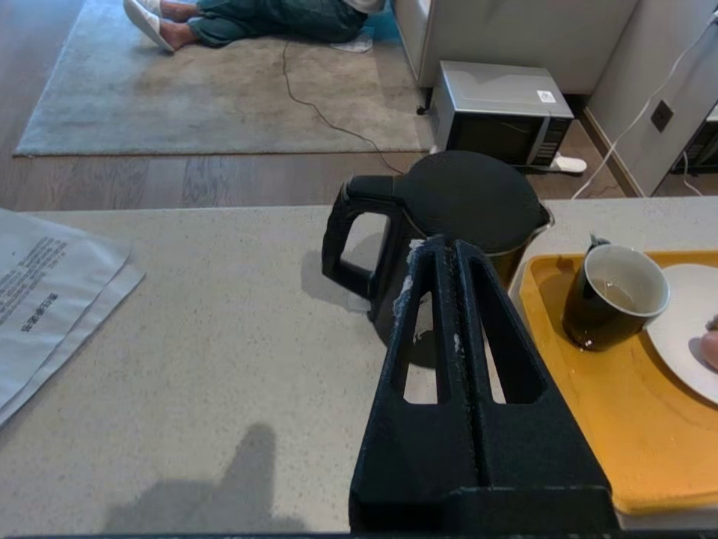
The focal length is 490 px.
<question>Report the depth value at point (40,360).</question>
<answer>It's 47.3 cm away.</answer>
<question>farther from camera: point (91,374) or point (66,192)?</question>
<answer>Point (66,192), by depth.</answer>
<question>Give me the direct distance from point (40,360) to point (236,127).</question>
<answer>About 164.7 cm apart.</answer>
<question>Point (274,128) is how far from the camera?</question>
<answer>Around 199.9 cm.</answer>
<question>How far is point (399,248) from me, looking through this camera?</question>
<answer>It's roughly 41.8 cm from the lens.</answer>
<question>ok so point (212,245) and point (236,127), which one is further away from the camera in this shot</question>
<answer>Point (236,127) sits farther back.</answer>
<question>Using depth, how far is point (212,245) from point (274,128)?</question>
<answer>roughly 152.7 cm</answer>
